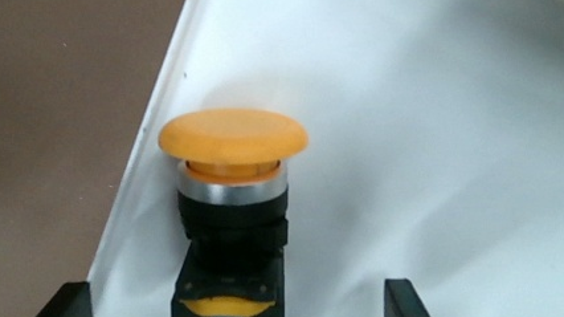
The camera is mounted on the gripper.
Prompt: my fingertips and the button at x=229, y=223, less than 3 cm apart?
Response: No.

